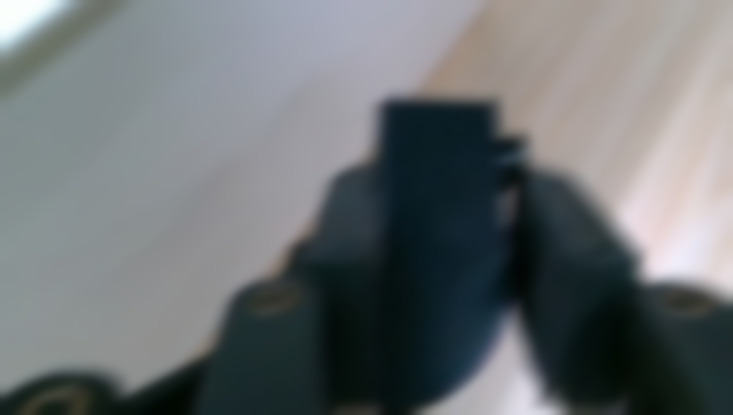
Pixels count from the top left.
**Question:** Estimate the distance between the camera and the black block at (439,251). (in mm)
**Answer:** 90mm.

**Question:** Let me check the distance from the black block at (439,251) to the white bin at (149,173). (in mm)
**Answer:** 53mm.

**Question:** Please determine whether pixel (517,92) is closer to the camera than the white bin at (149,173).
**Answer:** No.

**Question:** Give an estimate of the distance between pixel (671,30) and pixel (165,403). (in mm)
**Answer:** 264mm.

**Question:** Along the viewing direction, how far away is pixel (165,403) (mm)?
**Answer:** 68mm.

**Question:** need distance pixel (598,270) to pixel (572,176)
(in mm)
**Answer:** 156mm.

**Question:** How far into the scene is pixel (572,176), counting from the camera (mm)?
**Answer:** 218mm.

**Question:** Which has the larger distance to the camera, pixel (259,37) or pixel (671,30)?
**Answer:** Pixel (671,30).

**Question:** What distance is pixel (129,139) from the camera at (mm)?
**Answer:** 90mm.

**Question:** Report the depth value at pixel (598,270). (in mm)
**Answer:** 73mm.

